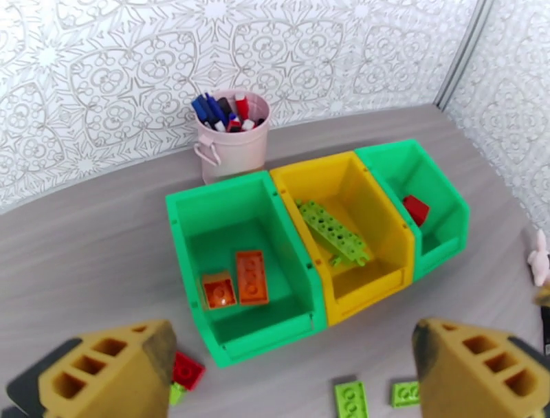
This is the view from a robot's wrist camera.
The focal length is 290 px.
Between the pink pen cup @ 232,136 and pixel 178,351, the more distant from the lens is the pink pen cup @ 232,136.
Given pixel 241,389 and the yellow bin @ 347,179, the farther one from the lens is the yellow bin @ 347,179.
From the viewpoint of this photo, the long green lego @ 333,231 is 0.358 metres away.
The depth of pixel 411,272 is 0.308 metres.
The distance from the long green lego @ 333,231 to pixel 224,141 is 0.170 metres.
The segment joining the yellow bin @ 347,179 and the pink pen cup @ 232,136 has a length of 0.165 metres.
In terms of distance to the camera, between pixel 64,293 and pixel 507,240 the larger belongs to pixel 507,240.
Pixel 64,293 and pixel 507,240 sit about 0.728 metres from each other.
